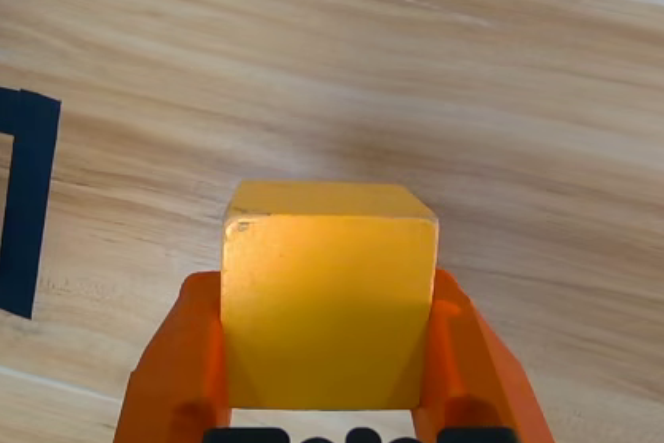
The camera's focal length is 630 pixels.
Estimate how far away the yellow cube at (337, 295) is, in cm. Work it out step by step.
Real size ≈ 4.1 cm
Edges: (221, 292), (430, 299)
Size in pixels = √((430 − 221)² + (299 − 292)²) = 209 px
Distance = focal length × real size ÷ size in pixels = 630 × 4.1 ÷ 209 = 12.4 cm
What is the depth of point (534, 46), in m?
0.240
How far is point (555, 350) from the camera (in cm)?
26.1
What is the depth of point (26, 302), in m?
0.291
